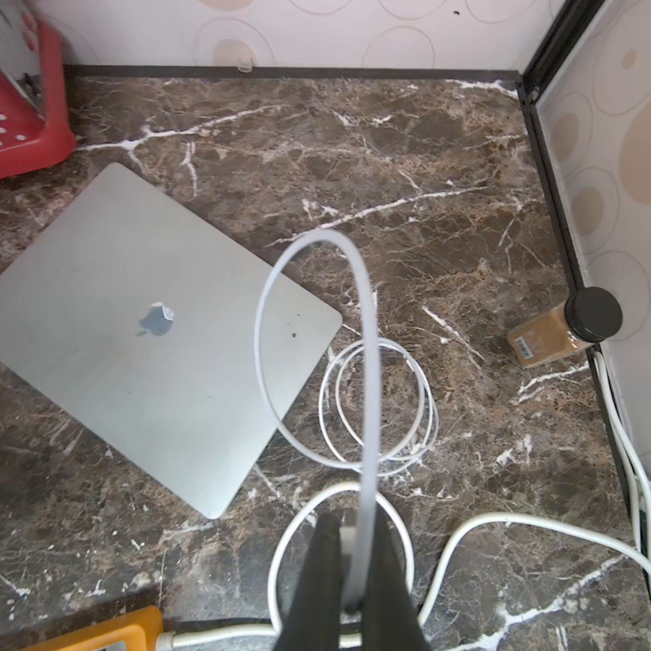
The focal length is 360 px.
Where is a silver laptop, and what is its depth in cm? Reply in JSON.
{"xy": [115, 315], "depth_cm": 35.5}
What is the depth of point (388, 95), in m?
0.482
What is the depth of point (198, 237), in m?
0.386
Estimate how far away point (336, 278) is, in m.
0.403
